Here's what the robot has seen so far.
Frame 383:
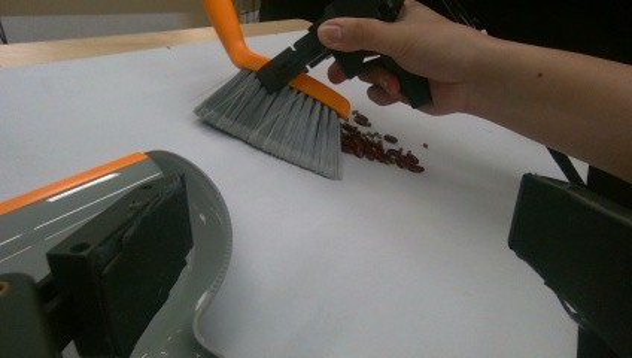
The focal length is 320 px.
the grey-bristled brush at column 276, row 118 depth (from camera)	11 in.
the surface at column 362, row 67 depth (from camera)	11 in.
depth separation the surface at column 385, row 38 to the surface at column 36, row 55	5 in.
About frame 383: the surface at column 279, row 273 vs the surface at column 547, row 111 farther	The surface at column 547, row 111.
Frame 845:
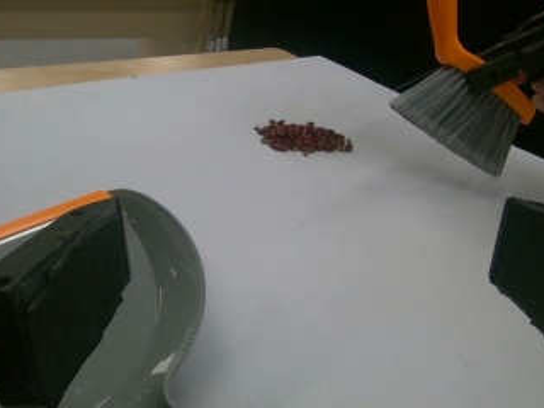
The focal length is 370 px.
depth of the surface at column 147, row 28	64 in.
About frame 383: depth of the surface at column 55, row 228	7 in.
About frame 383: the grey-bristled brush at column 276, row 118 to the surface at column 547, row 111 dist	9 in.
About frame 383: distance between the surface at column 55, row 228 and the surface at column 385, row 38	10 in.
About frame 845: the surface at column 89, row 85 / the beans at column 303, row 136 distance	9 in.
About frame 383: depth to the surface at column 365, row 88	18 in.
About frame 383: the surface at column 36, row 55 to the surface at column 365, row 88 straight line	16 in.
